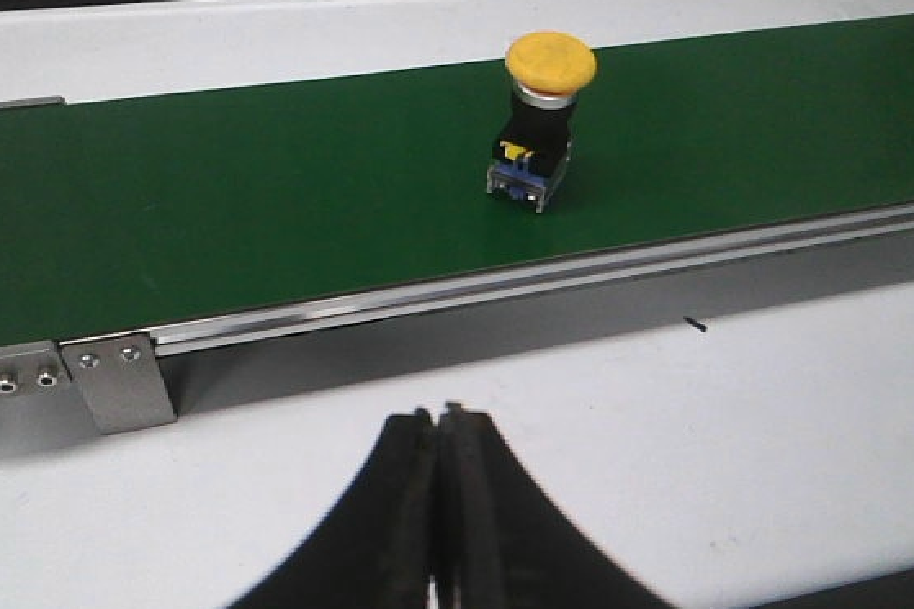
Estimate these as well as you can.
**For the yellow button, is its width over 0.7 inches?**
yes

